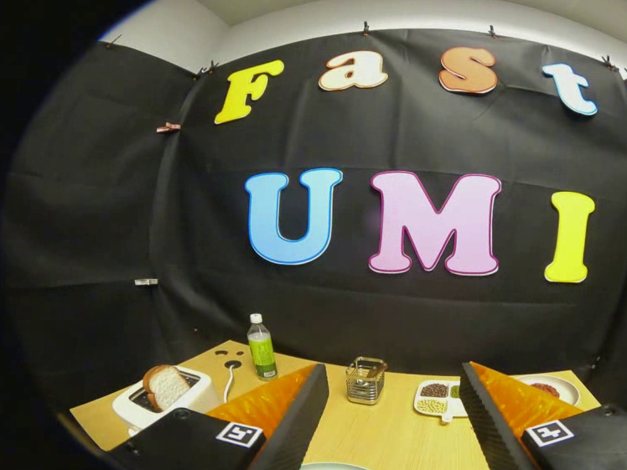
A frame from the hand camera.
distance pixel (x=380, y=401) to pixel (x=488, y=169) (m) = 0.758
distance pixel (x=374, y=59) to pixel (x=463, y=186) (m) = 0.617
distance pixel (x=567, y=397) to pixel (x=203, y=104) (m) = 1.729
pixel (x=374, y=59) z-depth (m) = 0.763
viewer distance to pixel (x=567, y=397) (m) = 0.309
